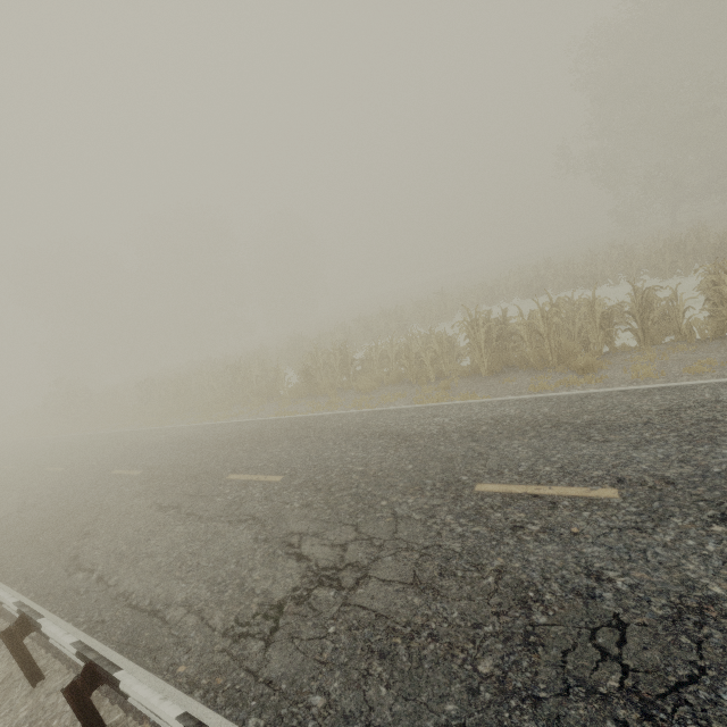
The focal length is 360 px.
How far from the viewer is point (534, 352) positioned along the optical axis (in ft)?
32.1

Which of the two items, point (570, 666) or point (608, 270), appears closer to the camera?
point (570, 666)

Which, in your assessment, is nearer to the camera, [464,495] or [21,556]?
[464,495]

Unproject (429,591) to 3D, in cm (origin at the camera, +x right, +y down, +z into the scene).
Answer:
(73, 251, 401)

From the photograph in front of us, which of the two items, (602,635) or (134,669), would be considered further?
(134,669)

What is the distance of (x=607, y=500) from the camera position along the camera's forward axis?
4.45 meters

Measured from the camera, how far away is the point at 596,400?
7070mm

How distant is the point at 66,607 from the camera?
5801 millimetres

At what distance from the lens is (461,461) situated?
20.5ft

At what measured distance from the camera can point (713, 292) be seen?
8.63 meters

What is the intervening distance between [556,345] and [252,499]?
27.4 feet

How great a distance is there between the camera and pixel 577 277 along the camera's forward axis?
21.0 metres

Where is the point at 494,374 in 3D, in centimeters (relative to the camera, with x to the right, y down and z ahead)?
(388, 32, 1075)

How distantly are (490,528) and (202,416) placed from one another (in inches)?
591

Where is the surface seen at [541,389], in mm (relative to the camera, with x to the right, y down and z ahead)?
(4233, 609, 8656)

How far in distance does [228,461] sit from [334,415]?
317 centimetres

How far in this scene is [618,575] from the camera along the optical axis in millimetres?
3529

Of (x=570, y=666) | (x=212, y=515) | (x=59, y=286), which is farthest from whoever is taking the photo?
(x=59, y=286)

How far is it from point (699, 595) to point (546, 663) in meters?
1.47

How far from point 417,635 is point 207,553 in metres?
3.89

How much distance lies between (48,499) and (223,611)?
10.1 metres

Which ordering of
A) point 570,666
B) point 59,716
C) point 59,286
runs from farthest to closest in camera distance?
point 59,286
point 59,716
point 570,666
